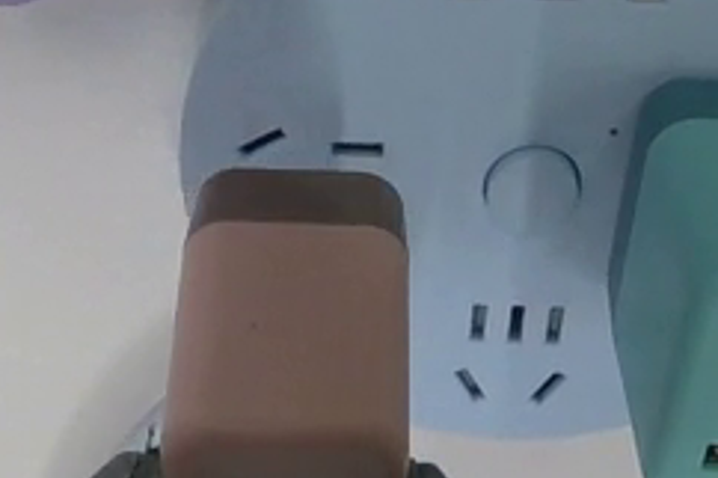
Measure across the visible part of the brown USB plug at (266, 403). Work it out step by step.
Physical size ≈ 2.5 cm
Opposite edges: (167, 403), (407, 403)
Apparent size = 407 − 167 = 240 px
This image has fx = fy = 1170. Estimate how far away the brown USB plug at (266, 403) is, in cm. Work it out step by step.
Depth = focal length × physical size ÷ apparent size = 1170 × 2.5 ÷ 240 = 12.2 cm
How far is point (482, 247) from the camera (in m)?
0.186
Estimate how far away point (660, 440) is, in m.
0.149
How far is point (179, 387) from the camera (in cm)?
12.5
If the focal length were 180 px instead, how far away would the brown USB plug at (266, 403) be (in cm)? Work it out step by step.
Depth = focal length × physical size ÷ apparent size = 180 × 2.5 ÷ 240 = 1.9 cm
